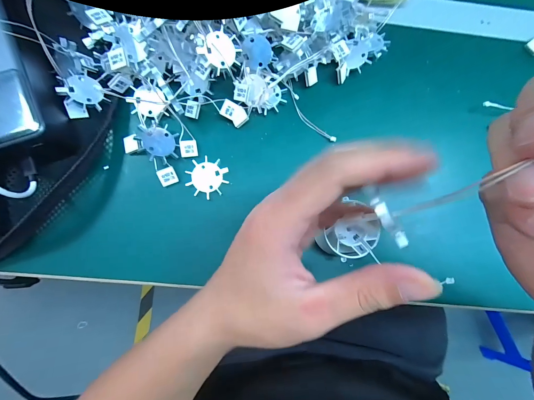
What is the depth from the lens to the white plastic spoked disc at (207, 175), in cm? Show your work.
Edges: (185, 172), (228, 172)
True size parallel to the image plane ≈ 4.2 cm
Size in the image = 228 - 185 = 43 px
Focal length ≈ 260 px
Distance = focal length · true size / size in the image = 260 · 4.2 / 43 = 25.4 cm
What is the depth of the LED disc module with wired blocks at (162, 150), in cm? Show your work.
Edges: (127, 136), (177, 182)
True size parallel to the image plane ≈ 6.4 cm
Size in the image = √((177 - 127)² + (182 - 136)²) = 68 px
Distance = focal length · true size / size in the image = 260 · 6.4 / 68 = 24.5 cm
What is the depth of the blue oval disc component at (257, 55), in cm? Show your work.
Edges: (252, 34), (262, 68)
True size parallel to the image plane ≈ 3.4 cm
Size in the image = √((262 - 252)² + (68 - 34)²) = 35 px
Distance = focal length · true size / size in the image = 260 · 3.4 / 35 = 25.3 cm
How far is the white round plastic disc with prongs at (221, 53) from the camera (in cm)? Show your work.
Edges: (198, 34), (229, 70)
True size parallel to the image plane ≈ 4.3 cm
Size in the image = √((229 - 198)² + (70 - 34)²) = 48 px
Distance = focal length · true size / size in the image = 260 · 4.3 / 48 = 23.3 cm
